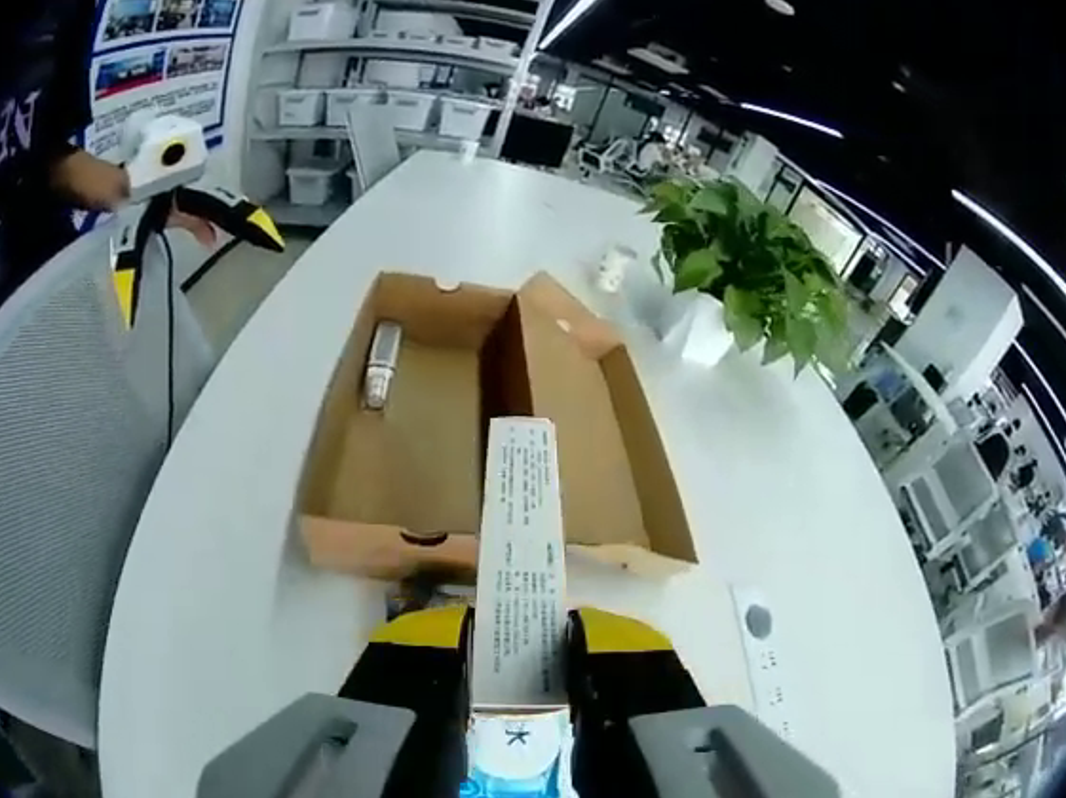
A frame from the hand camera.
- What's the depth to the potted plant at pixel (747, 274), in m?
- about 0.47 m
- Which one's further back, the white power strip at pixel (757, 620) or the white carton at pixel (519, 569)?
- the white power strip
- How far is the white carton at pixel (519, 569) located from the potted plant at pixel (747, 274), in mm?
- about 539 mm
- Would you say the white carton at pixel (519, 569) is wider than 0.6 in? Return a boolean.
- true
